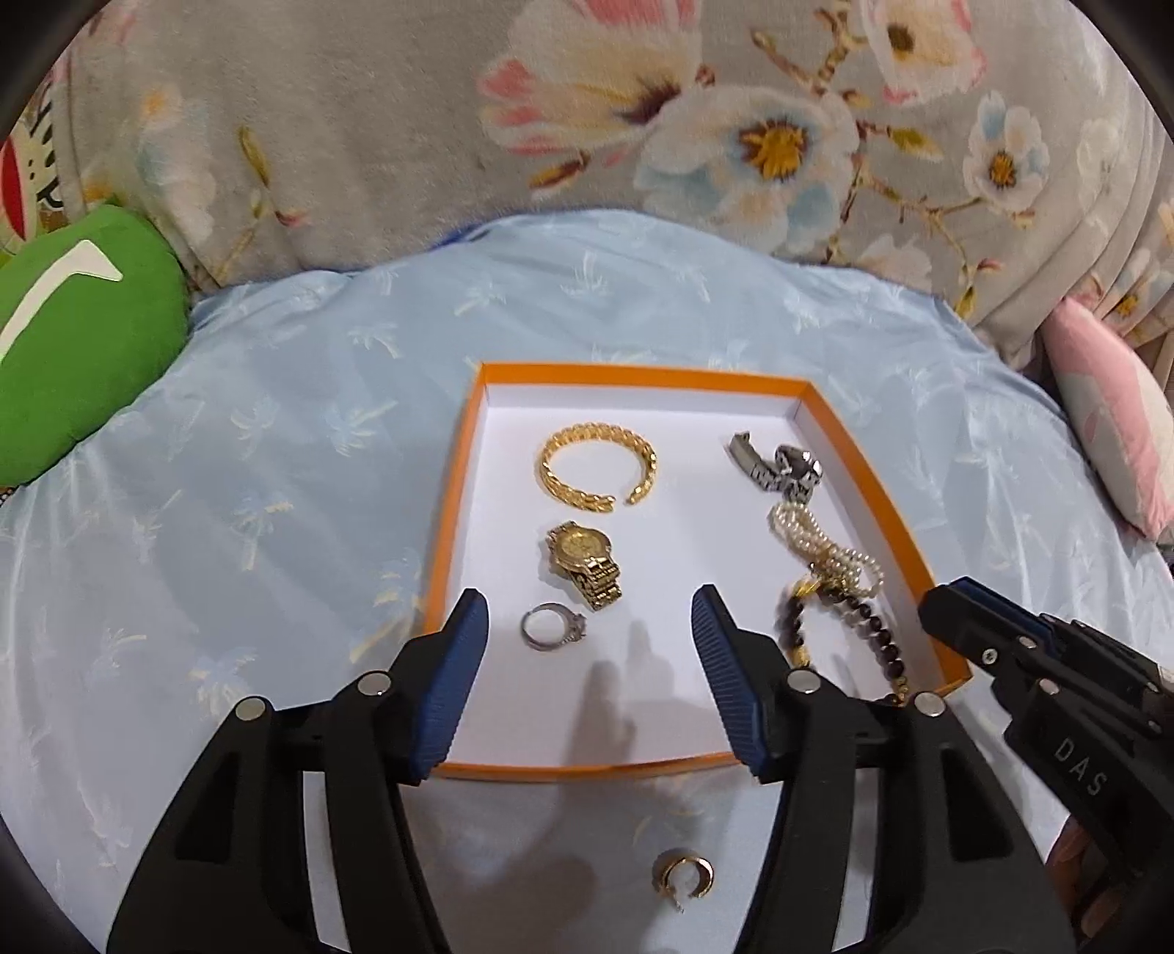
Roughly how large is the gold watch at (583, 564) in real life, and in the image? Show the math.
True span ≈ 3.8 cm
Opposite edges: (569, 522), (598, 610)
Apparent span = √((598 − 569)² + (610 − 522)²) = 93 px
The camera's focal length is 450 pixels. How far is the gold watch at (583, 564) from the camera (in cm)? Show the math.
Distance = focal length × true span / apparent span = 450 × 3.8 / 93 = 18.4 cm
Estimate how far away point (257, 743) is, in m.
0.05
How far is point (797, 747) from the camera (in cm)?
6.1
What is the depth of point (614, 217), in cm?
36.3
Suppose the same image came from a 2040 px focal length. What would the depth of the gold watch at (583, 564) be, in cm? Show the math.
Distance = focal length × true span / apparent span = 2040 × 3.8 / 93 = 83.4 cm
